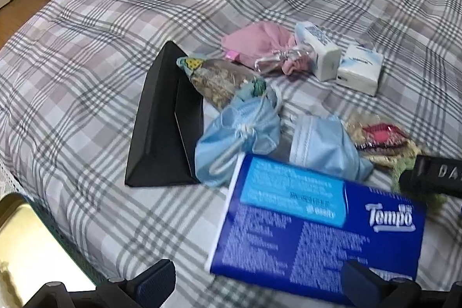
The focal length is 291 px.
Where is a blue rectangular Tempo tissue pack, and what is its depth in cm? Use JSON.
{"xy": [318, 226], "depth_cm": 19.9}
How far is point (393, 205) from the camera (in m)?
0.206
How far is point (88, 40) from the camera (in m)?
0.356
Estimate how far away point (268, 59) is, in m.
0.318
